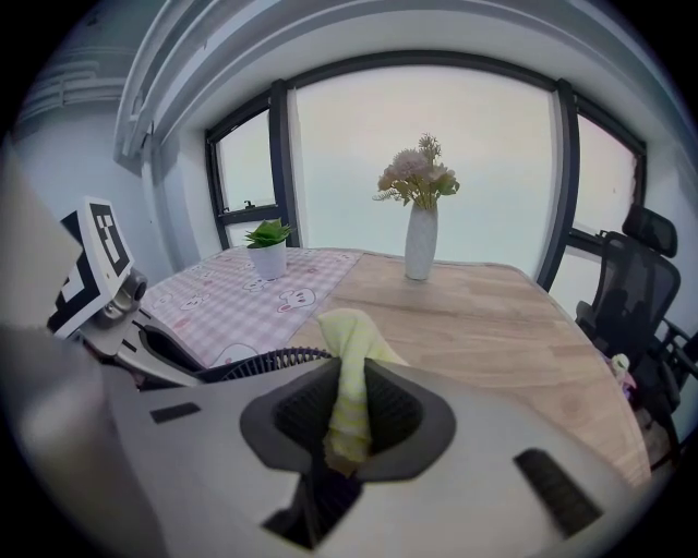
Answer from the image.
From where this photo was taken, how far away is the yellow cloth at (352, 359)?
approximately 9.9 centimeters
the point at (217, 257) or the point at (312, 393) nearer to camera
the point at (312, 393)
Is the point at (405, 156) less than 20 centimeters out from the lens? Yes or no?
no
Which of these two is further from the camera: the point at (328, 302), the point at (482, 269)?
the point at (482, 269)
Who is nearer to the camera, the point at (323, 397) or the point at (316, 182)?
the point at (323, 397)
